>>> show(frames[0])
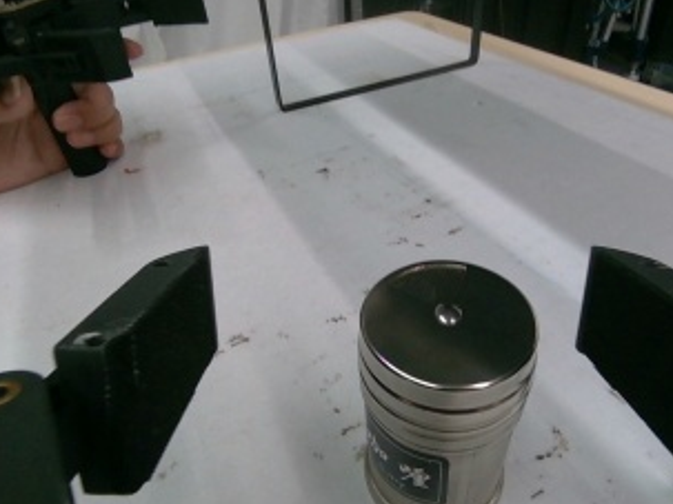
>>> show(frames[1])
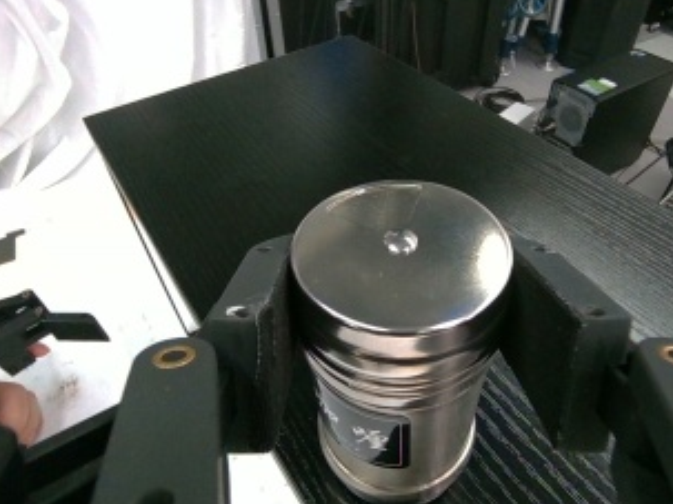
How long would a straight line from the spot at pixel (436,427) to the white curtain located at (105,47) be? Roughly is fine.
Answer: 182 centimetres
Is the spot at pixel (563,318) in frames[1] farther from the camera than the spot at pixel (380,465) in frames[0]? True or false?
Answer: false
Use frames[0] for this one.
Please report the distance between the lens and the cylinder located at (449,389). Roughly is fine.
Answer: 9 centimetres
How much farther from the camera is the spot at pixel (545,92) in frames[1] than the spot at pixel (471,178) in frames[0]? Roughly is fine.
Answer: 179 centimetres
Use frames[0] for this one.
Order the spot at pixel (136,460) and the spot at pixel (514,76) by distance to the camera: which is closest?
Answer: the spot at pixel (136,460)
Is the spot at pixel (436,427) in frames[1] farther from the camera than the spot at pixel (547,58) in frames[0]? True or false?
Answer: false
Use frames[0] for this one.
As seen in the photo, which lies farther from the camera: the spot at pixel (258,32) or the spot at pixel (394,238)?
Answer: the spot at pixel (258,32)
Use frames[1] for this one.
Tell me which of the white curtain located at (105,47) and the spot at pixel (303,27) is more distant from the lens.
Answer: the spot at pixel (303,27)
